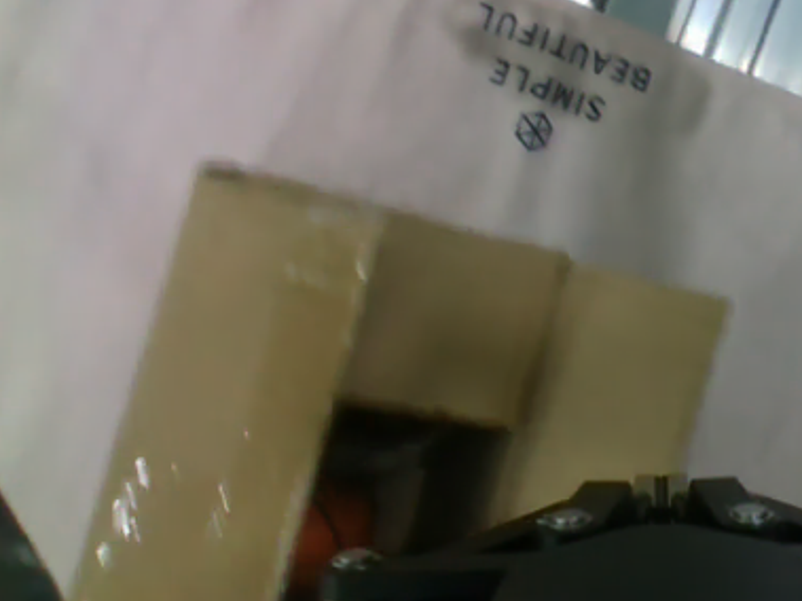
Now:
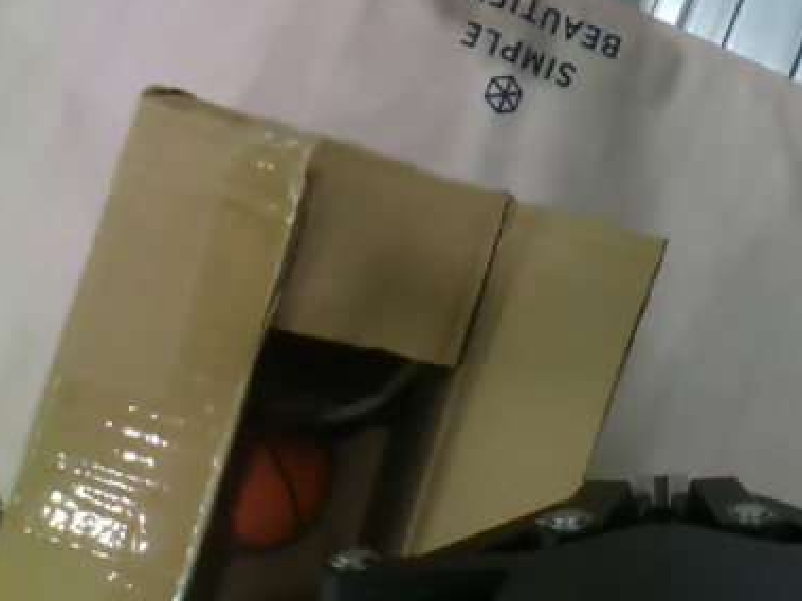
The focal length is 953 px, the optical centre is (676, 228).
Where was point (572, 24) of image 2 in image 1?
[601, 58]
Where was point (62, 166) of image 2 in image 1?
[98, 217]
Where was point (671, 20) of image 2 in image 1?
[699, 47]
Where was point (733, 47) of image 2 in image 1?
[760, 73]
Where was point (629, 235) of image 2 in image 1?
[688, 297]
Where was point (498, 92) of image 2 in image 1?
[529, 129]
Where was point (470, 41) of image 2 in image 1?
[499, 79]
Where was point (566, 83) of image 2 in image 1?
[596, 117]
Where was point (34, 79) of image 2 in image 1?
[67, 131]
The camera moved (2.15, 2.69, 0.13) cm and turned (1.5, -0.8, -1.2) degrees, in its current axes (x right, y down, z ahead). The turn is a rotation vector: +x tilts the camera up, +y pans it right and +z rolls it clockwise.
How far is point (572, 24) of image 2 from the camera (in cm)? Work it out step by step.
In image 1: (601, 58)
Lens distortion: small
With the camera's turn undone = (601, 58) rotated by (-1.5, 0.8, 1.2) degrees = (618, 82)
Shift in y = 82 - 24 = 58 px
Pixels from centre = 82 - 228 = -146 px
Depth = (focal length * move down - pixels from centre * move ahead) / shift = (953 * 2.69 - (-146) * 0.13) / 58 = (2563.57 - (-18.98)) / 58 = 2582.55 / 58 = 44.5 cm
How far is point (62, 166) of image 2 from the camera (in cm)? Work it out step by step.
In image 1: (98, 217)
Lens distortion: small
With the camera's turn undone = (98, 217) rotated by (-1.5, 0.8, 1.2) degrees = (116, 230)
Shift in y = 230 - 166 = 64 px
Pixels from centre = 230 - 228 = 2 px
Depth = (focal length * move down - pixels from centre * move ahead) / shift = (953 * 2.69 - 2 * 0.13) / 64 = (2563.57 - 0.26) / 64 = 2563.31 / 64 = 40.1 cm
